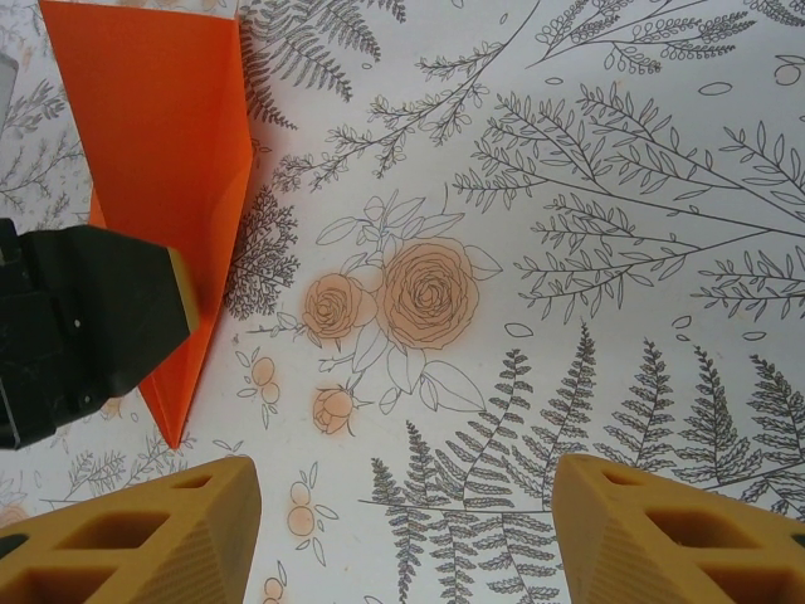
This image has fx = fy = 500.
The approach depth from the fingertips to the orange paper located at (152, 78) is about 16 centimeters.
The end effector points straight at the orange paper after shifting 11 centimeters left and 6 centimeters up.
